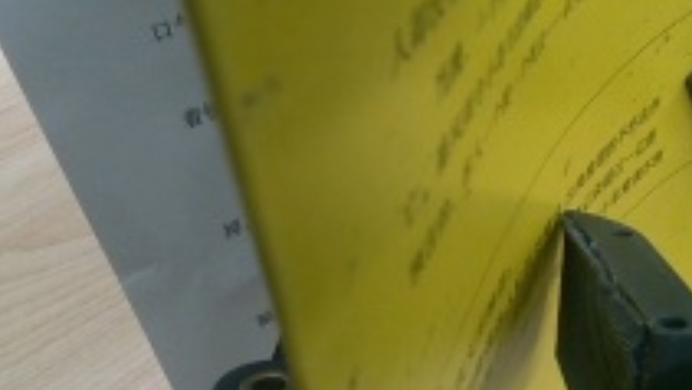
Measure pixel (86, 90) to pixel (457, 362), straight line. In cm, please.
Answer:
6.8 centimetres
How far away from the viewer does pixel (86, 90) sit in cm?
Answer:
11.1 centimetres
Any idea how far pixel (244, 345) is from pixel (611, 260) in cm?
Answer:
7.5 centimetres
